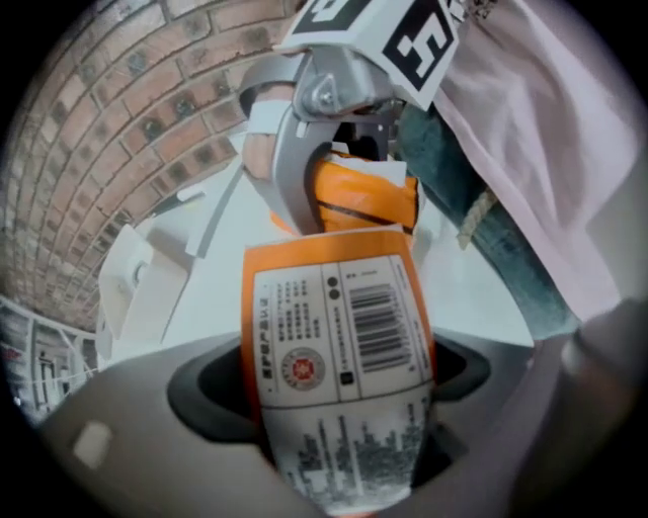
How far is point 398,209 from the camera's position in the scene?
0.102 m

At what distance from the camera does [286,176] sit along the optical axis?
3.56 inches

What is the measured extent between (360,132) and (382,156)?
0.145 feet

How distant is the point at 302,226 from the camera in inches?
4.52

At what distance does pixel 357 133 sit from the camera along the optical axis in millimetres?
108

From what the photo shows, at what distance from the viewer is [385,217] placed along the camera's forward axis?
0.103 m

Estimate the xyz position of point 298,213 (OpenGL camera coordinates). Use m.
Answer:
(-0.021, 0.033, -0.109)

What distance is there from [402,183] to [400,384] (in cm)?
12.6

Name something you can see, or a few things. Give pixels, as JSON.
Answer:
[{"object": "white barcode label", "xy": [334, 335]}]

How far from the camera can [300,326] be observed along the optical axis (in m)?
0.076

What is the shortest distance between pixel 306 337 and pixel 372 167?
4.65 inches

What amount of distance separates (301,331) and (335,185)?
0.096m

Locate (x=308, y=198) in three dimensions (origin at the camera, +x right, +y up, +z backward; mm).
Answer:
(-13, 43, -106)

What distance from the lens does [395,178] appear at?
9.8 centimetres

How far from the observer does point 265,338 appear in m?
0.075
